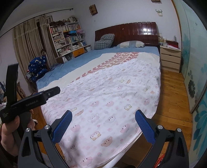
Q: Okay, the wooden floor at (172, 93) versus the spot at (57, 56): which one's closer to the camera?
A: the wooden floor at (172, 93)
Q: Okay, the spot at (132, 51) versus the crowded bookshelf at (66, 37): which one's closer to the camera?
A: the spot at (132, 51)
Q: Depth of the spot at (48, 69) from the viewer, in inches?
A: approximately 62.0 in
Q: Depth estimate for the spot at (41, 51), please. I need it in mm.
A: approximately 1545 mm
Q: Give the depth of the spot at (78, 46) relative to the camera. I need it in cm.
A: approximately 236.0 cm
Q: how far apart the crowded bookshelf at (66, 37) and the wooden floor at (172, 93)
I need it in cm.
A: approximately 292.3 cm
